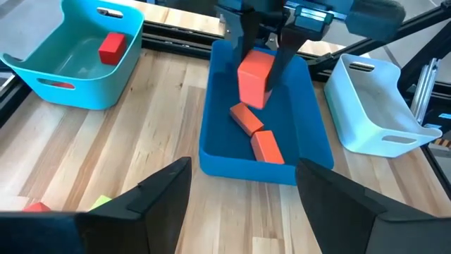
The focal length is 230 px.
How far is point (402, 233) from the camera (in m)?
0.051
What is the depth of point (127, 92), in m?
0.394
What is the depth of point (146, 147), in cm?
34.0
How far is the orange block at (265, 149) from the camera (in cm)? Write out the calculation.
Physical span ≈ 3.8 cm
Opposite edges: (254, 154), (277, 144)
Apparent span = sqrt((277 - 254)^2 + (154 - 144)^2) = 25 px
Distance from the camera = focal length * physical span / apparent span = 230 * 3.8 / 25 = 35.0 cm
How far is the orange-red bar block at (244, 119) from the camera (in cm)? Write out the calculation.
Physical span ≈ 3.1 cm
Opposite edges: (239, 124), (252, 113)
Apparent span = sqrt((252 - 239)^2 + (124 - 113)^2) = 17 px
Distance from the camera = focal length * physical span / apparent span = 230 * 3.1 / 17 = 41.9 cm
